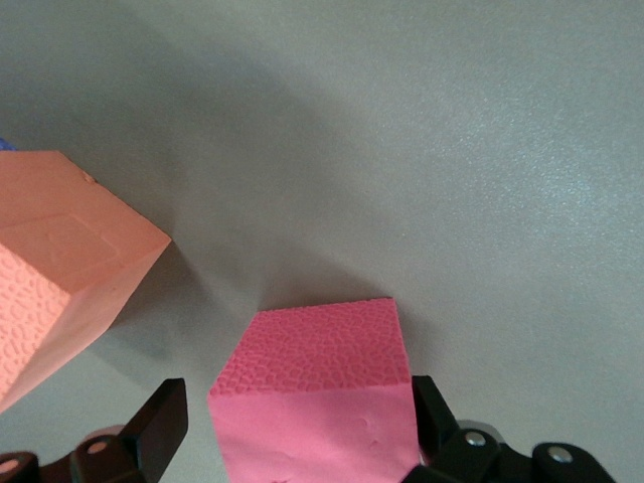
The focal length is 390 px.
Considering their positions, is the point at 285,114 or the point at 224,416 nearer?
the point at 224,416

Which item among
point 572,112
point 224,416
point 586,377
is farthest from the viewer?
point 586,377

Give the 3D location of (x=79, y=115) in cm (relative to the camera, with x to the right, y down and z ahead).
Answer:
(-9.5, -5.0, 15.0)

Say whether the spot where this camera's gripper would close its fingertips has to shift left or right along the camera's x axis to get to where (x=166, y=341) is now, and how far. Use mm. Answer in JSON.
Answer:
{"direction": "left", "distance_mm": 60}

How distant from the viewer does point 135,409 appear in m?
0.19

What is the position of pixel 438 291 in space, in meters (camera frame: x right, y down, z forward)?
(0.046, 0.020, 0.157)

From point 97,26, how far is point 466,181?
148mm

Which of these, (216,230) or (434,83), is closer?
(434,83)

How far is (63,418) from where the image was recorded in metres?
0.19

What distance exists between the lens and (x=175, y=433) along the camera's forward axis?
0.454ft

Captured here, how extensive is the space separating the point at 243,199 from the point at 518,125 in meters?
0.11

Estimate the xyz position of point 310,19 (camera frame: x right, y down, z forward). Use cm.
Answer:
(-0.5, -7.9, 13.6)

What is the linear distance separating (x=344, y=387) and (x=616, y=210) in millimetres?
121

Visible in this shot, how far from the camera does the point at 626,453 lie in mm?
169

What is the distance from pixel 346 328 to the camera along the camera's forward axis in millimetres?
141

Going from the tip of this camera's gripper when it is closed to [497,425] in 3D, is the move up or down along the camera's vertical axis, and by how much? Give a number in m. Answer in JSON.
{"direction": "down", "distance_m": 0.021}

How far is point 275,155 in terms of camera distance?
14.9 cm

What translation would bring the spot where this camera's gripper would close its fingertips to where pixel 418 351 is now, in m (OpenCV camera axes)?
(0.050, -0.014, 0.001)

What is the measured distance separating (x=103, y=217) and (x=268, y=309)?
0.07 m

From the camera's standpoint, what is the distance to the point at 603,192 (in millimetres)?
142

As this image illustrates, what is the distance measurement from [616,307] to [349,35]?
14.6cm

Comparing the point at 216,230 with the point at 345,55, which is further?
the point at 216,230

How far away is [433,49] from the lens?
136mm

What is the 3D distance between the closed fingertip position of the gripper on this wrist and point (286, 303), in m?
0.04

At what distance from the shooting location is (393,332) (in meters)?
0.13

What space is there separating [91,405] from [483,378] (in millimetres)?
184

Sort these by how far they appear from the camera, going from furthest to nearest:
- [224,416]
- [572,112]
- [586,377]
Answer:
[586,377], [572,112], [224,416]
